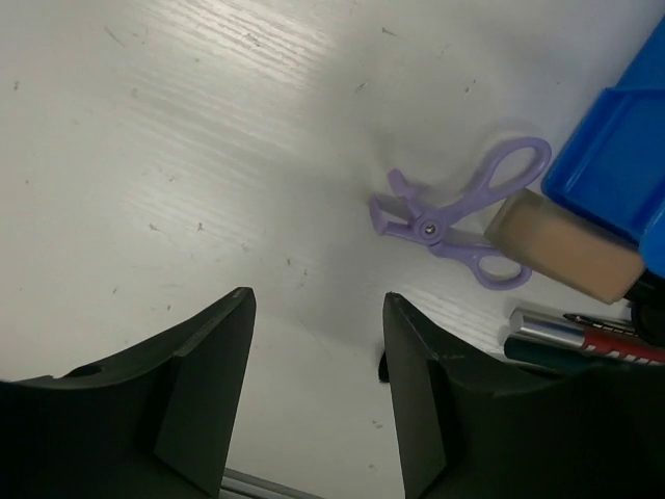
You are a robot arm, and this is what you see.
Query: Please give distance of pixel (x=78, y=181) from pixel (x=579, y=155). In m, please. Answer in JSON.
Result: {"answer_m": 0.250}
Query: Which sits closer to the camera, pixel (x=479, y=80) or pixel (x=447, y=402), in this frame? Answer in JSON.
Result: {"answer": "pixel (x=447, y=402)"}
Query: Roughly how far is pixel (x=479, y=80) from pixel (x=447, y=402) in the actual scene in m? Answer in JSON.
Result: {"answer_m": 0.171}
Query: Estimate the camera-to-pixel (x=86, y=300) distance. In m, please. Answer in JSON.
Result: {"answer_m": 0.241}
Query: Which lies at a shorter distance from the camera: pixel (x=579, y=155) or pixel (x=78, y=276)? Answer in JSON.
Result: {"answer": "pixel (x=579, y=155)"}
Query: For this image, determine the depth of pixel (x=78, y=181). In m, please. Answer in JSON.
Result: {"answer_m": 0.212}
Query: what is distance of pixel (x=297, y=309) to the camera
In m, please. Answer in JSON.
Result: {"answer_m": 0.241}
